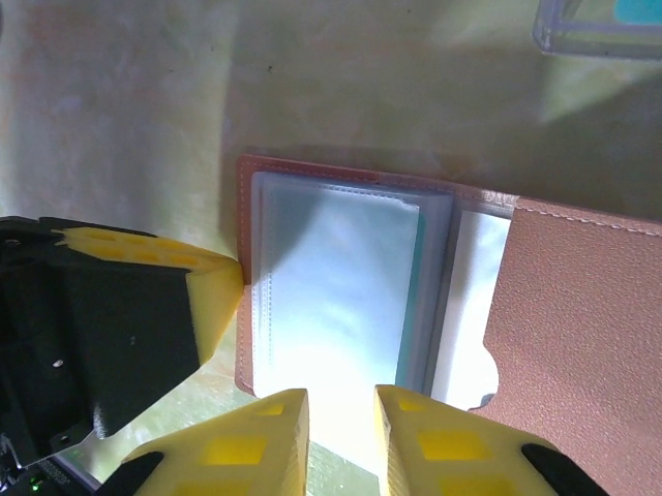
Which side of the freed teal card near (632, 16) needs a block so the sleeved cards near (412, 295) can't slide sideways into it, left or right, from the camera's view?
Left
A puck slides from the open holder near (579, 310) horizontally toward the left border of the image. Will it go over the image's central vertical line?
Yes
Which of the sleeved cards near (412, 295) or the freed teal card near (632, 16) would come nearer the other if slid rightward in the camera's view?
The sleeved cards
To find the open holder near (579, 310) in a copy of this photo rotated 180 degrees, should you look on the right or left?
Left
